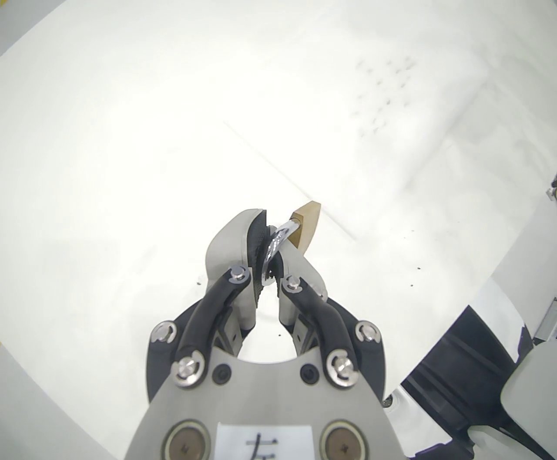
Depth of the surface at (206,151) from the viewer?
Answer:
Roughly 210 mm
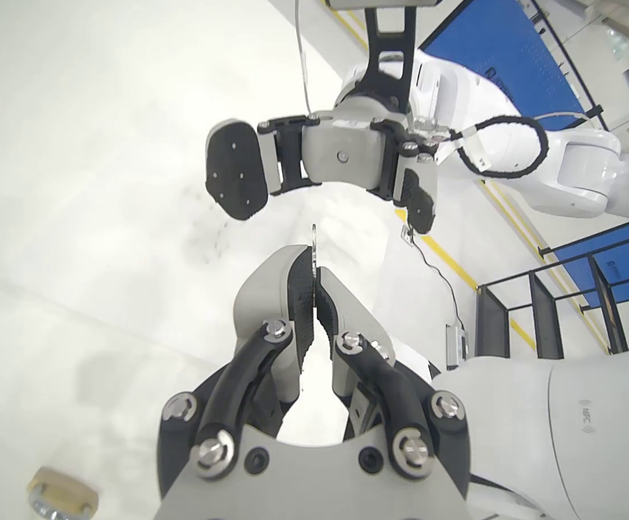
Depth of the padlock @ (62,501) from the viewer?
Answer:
Roughly 148 mm
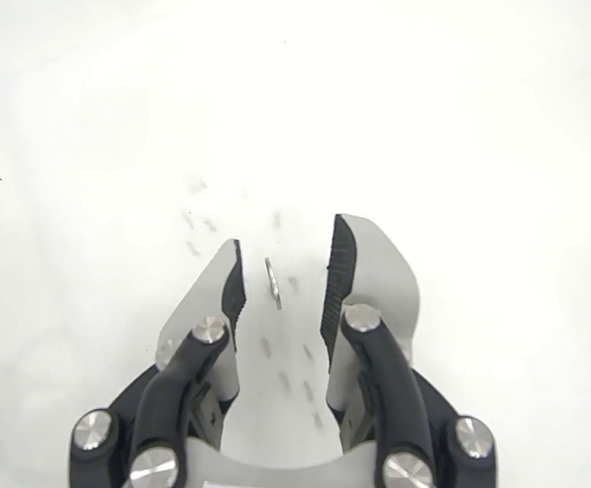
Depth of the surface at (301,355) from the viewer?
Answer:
Roughly 148 mm
